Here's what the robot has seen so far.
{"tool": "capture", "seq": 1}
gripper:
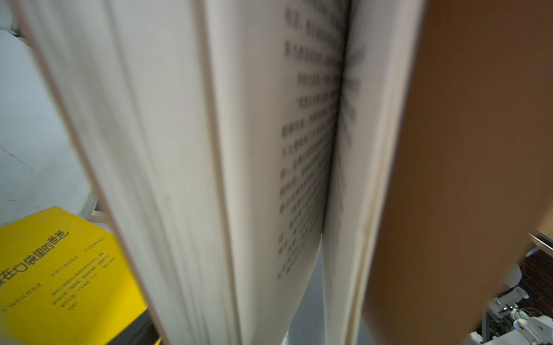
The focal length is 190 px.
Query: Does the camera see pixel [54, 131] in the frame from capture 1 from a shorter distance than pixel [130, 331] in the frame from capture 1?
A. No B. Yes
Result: A. No
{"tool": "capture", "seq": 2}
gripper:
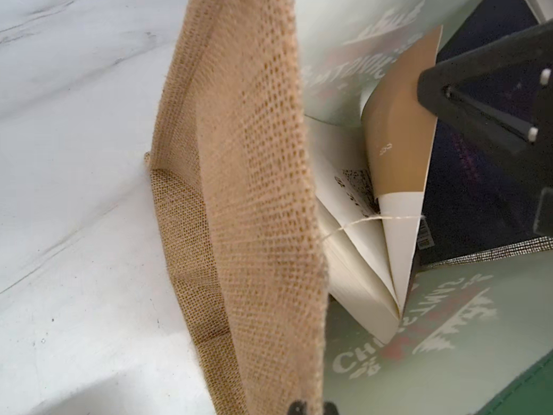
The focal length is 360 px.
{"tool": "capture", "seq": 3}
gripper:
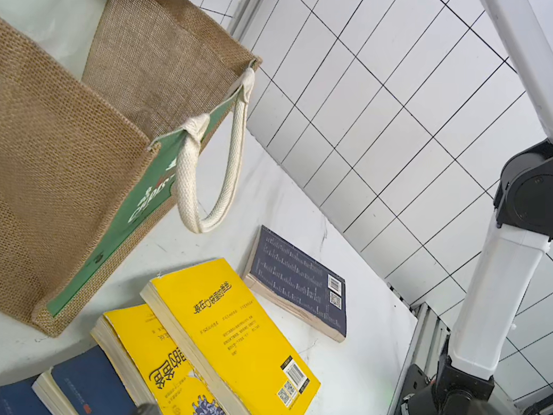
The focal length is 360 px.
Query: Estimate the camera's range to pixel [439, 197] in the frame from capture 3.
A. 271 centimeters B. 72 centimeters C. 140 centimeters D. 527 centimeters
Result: B. 72 centimeters
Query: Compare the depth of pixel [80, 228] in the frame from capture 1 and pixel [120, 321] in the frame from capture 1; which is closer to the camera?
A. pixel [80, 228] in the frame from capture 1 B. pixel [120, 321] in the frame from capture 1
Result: B. pixel [120, 321] in the frame from capture 1
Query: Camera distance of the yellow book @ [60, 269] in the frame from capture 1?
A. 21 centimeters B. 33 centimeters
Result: A. 21 centimeters
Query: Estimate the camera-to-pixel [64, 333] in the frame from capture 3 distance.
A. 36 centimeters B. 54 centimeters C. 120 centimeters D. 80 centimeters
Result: A. 36 centimeters
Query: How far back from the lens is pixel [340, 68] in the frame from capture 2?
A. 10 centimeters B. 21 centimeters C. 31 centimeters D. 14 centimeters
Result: B. 21 centimeters
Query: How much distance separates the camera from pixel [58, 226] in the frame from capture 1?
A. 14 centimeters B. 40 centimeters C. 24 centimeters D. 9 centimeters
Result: C. 24 centimeters
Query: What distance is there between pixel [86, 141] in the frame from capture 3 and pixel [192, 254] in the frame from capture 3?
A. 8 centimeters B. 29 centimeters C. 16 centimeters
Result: B. 29 centimeters
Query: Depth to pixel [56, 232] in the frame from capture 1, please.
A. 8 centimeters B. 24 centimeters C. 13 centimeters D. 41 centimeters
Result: B. 24 centimeters
